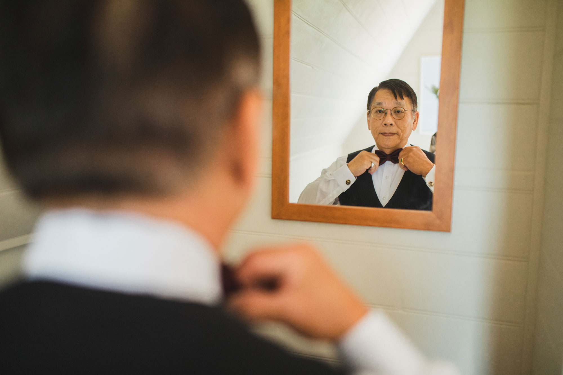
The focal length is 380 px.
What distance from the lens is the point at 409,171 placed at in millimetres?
1284

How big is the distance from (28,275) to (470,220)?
128cm

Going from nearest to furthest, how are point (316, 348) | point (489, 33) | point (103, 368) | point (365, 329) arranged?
point (103, 368) < point (365, 329) < point (489, 33) < point (316, 348)

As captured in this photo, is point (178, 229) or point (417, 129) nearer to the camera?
point (178, 229)

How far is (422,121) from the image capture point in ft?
4.05

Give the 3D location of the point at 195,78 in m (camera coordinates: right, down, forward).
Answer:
(-0.07, -0.09, 0.32)

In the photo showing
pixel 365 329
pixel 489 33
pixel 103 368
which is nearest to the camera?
pixel 103 368

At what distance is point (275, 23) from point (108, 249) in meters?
1.22

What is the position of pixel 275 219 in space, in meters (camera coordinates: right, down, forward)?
(-0.02, 0.13, 1.47)

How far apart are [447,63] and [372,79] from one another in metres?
0.23

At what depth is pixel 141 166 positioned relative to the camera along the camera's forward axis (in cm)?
31

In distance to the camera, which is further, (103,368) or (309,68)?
(309,68)

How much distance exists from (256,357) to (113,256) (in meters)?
0.14

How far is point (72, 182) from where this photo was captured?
12.5 inches

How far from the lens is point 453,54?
1.19m

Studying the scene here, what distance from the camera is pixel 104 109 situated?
11.9 inches

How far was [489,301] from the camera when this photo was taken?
4.20 ft

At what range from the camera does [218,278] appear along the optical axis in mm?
352

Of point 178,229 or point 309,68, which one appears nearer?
point 178,229

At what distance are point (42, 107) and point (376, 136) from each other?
113 centimetres

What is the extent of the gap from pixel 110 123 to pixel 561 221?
3.56 ft

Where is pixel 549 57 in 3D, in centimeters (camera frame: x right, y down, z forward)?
(82, -39, 114)

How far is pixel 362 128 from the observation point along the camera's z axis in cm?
131
